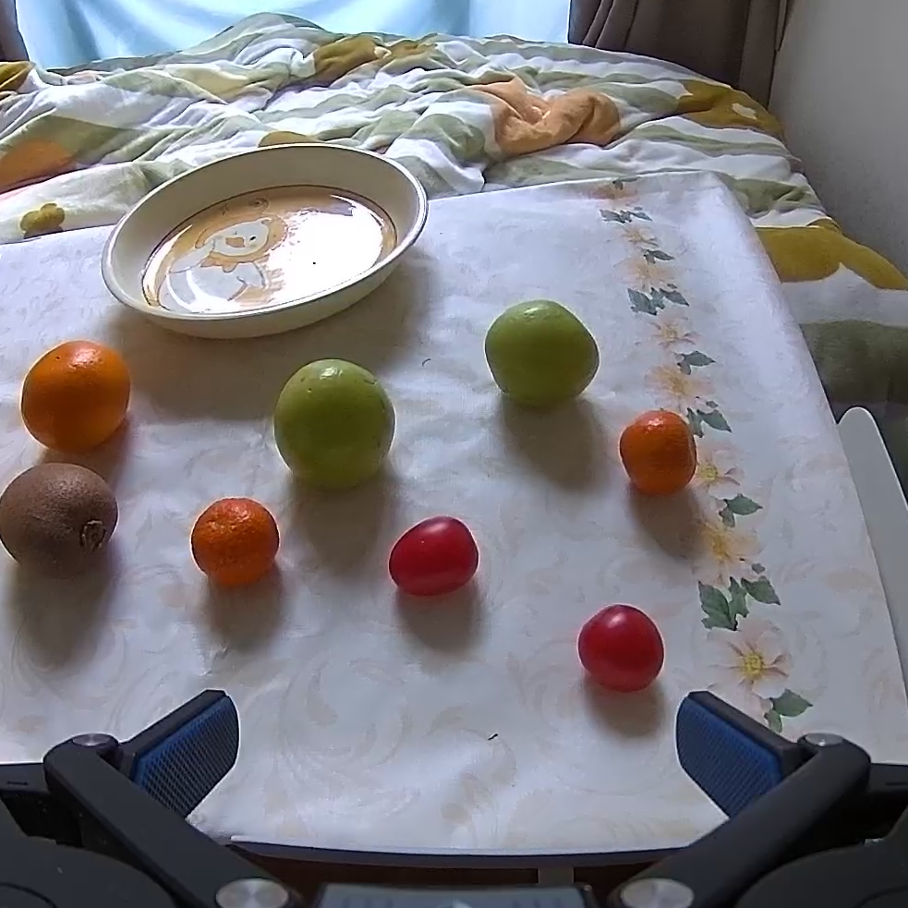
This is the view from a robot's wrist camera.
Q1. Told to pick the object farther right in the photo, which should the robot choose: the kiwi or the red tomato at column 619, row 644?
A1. the red tomato

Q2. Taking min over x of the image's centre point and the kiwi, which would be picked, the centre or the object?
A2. the object

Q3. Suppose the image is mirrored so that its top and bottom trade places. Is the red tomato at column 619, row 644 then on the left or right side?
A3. right

